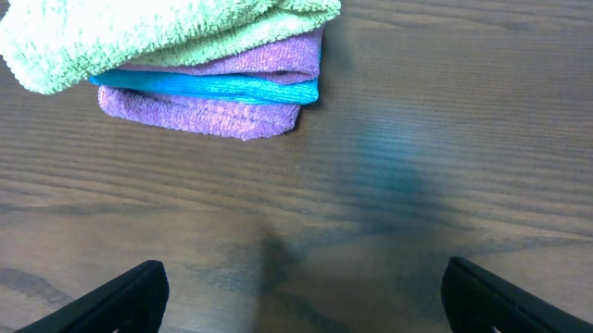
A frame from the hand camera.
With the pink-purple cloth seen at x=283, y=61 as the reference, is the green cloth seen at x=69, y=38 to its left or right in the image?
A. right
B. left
B. left
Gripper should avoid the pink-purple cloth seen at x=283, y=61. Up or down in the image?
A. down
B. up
A. down
